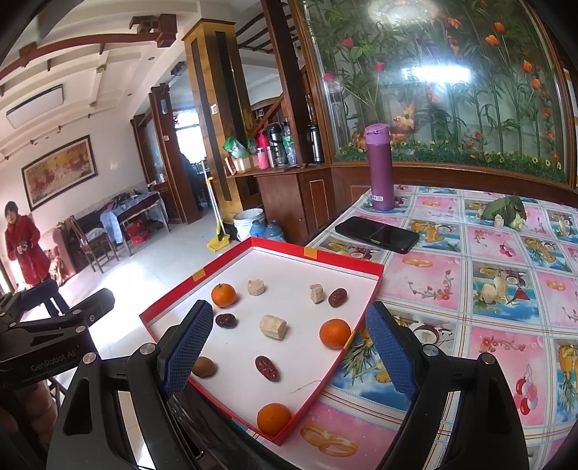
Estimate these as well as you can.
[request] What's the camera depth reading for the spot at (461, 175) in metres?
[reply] 0.98
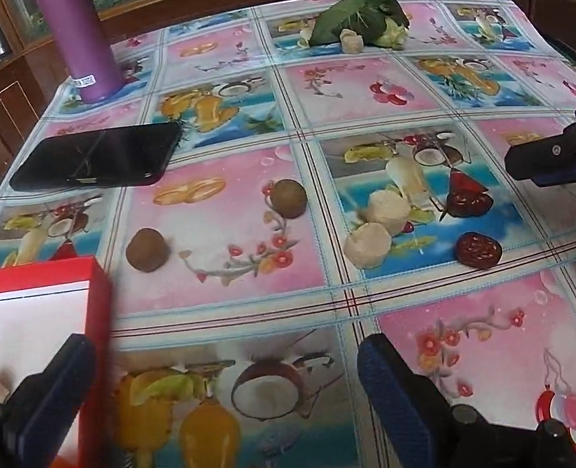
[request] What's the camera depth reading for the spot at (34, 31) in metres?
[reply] 0.96
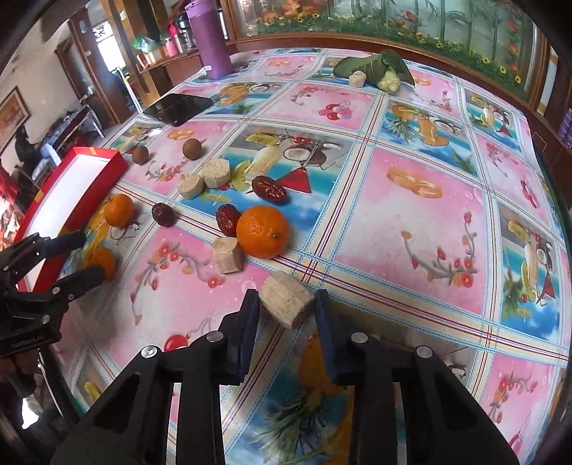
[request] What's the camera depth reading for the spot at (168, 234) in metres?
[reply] 0.17
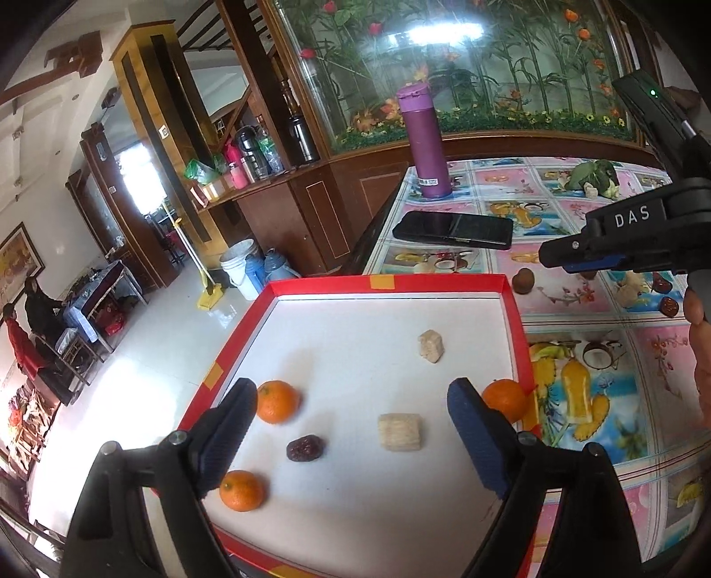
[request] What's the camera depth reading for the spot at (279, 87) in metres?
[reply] 1.20
